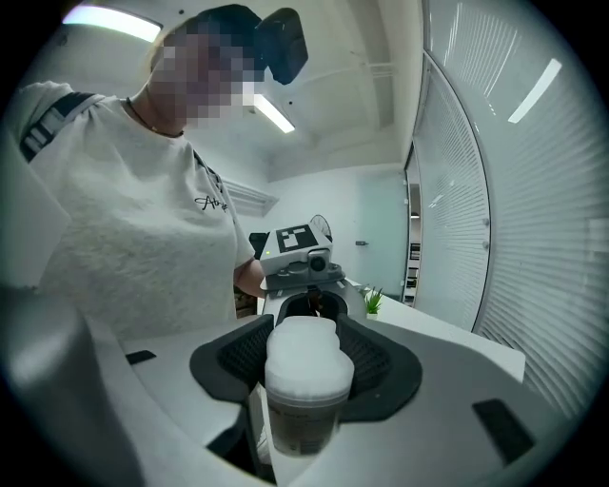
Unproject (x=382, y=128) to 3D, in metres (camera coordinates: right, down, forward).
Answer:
(1.471, -2.249, 2.155)

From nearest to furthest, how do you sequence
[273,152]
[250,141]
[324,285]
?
[324,285] → [250,141] → [273,152]

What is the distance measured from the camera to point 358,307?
13.3 cm

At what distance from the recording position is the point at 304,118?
225.2cm

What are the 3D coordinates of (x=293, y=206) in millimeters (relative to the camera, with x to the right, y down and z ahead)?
(-280, -847, 3147)

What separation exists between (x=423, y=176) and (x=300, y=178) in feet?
8.056

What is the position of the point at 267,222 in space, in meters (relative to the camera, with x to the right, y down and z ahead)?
(-0.963, -0.572, 3.538)

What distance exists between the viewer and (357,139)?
7.897 feet

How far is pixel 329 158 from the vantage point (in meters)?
2.705

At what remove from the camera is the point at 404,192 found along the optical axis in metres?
2.050

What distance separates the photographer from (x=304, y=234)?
0.676 feet

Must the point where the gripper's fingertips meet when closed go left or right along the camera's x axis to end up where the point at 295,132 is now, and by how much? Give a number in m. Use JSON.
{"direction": "left", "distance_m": 0.206}

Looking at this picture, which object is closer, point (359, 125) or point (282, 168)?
point (359, 125)

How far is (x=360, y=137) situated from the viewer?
93.51 inches

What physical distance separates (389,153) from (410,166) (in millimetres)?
541

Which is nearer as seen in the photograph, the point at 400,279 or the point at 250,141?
the point at 400,279

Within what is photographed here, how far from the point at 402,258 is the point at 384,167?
1601 millimetres

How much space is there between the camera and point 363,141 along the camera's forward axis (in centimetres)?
235.0

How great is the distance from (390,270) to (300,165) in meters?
2.874

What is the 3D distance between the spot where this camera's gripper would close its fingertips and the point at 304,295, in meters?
0.053

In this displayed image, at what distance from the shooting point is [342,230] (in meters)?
2.624

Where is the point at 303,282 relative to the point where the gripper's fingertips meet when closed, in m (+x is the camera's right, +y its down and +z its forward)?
(0.003, -0.008, 0.063)

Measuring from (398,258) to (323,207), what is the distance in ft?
5.456

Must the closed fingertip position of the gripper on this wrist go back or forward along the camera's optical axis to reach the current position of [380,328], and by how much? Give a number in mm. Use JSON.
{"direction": "back", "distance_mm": 39}

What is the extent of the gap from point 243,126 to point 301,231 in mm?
3465

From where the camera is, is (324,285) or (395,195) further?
(395,195)

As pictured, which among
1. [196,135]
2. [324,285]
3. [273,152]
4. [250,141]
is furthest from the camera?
[273,152]
